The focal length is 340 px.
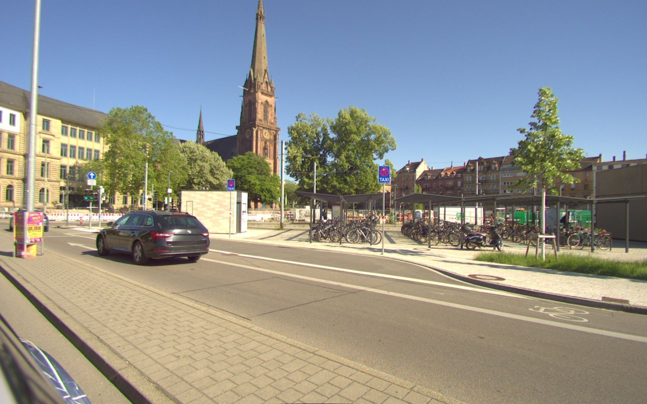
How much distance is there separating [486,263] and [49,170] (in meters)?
80.5

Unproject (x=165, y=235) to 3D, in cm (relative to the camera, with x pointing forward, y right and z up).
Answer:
(869, -394, -87)

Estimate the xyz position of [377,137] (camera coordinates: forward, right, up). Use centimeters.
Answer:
(6077, 1063, 1106)

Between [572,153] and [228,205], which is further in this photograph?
[228,205]

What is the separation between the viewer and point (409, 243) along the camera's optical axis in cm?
1816

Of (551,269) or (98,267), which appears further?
(551,269)

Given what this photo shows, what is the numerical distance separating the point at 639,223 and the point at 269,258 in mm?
22935

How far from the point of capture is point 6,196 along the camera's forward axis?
64745 mm

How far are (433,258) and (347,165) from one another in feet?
157

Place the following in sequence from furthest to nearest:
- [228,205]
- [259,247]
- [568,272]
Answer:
[228,205], [259,247], [568,272]

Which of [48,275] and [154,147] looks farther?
[154,147]

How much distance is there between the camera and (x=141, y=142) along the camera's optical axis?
61.2 metres

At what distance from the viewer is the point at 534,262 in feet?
35.3

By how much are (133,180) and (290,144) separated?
28.9 metres

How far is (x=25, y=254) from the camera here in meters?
9.34

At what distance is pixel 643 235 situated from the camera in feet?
65.9

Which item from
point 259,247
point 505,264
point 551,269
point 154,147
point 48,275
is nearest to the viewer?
point 48,275

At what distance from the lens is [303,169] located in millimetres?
61657

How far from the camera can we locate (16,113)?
6176 centimetres

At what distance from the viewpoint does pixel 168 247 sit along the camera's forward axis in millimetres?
8646

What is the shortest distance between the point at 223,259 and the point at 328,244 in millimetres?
6838

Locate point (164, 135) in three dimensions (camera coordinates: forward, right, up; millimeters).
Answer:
(64857, -29655, 12360)

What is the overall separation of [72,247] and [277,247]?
824 centimetres
